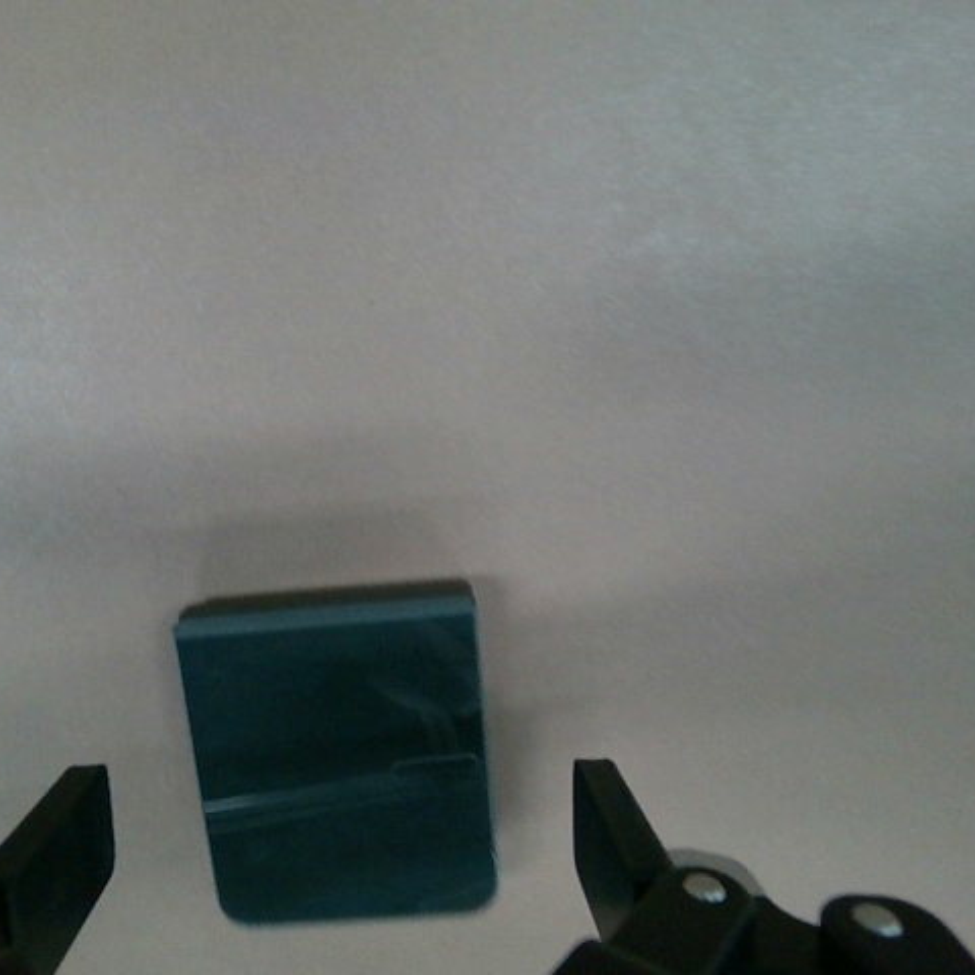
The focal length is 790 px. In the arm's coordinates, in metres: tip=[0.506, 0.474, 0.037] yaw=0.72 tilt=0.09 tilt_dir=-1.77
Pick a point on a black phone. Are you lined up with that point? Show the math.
Black phone: pixel (340, 740)
Spot straight below the gripper: (352, 738)
Error right in the picture ≈ -0.002 m
Error up in the picture ≈ -0.001 m
Picture right, in the arm's axes = (cos(yaw), sin(yaw)) = (cos(0.72), sin(0.72)) = (0.752, 0.659)
Picture up, in the arm's axes = (-sin(yaw), cos(yaw)) = (-0.659, 0.752)
Move = error right × picture right + error up × picture up = -0.002 × (0.752, 0.659) + (-0.001) × (-0.659, 0.752) = (-0.001, -0.002) m
New position = tip + move = (0.506, 0.474) + (-0.001, -0.002) = (0.505, 0.472) m
Distance to move = √((-0.001)² + (-0.002)²) = 0.002 m
Lined up (within 0.02 m)? 0.002 < 0.02, so yes
